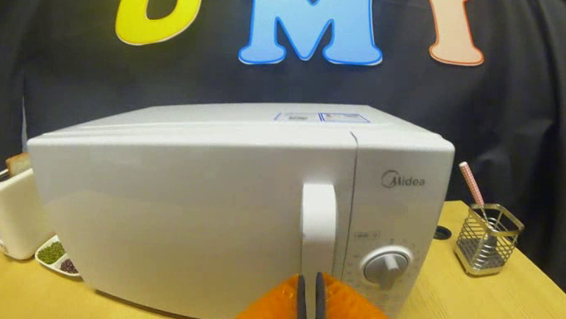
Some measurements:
Depth to the white microwave at (203, 210), please. Answer in millimetres.

~186mm.

the camera and the round knob at (386, 267) less than 300mm apart? Yes or no?

Yes.

The upright white door handle at (318, 226) or the spot at pixel (313, 31), which one's closer?

The upright white door handle at (318, 226).

